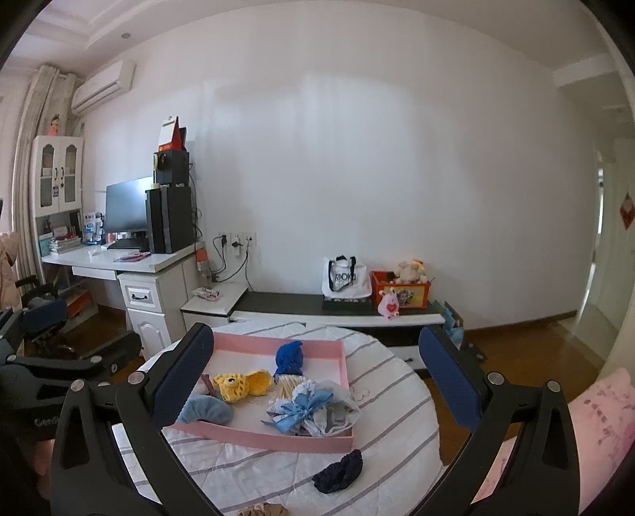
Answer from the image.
Question: How far apart are the point at (355, 289) and the point at (253, 55) in real space, point to point? Tell me briefly.
Answer: About 1.81 m, straight-line.

Question: What is the true 3D distance from the point at (150, 240) to the point at (497, 266)? Tell me briefly.
Answer: roughly 2.55 m

Question: Tell me how far into the scene the point at (150, 240) sits, measured from the camera. Tell me briefly.
Answer: 1.29 m.

Question: I'd like the distance from the camera to the point at (338, 259). Tell me briefly.
Answer: Looks like 1.56 m.

Question: How far away does the point at (355, 289) sit from the point where this was shot? Tell me briefly.
Answer: Looks like 1.50 m.

Question: The point at (497, 266) — depth? Answer in a sentence.
Answer: It's roughly 1.60 m from the lens.

